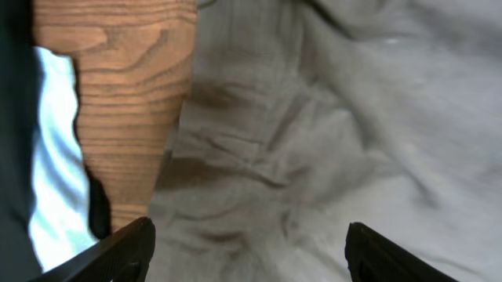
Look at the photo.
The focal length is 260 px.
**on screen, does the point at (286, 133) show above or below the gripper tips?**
In the picture, the point at (286, 133) is above the gripper tips.

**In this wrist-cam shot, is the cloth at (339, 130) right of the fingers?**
Yes

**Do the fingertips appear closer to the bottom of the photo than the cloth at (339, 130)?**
Yes.

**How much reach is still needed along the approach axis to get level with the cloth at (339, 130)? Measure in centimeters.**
Around 7.8 cm to go.

